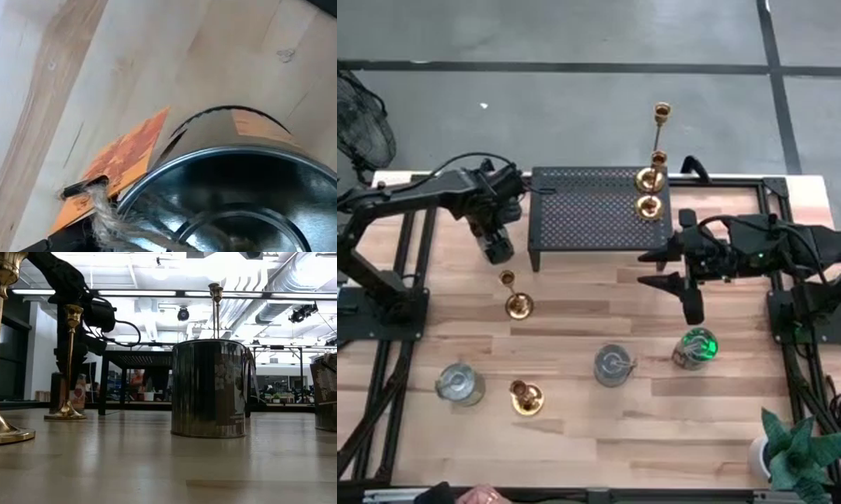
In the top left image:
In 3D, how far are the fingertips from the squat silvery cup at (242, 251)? approximately 31 mm
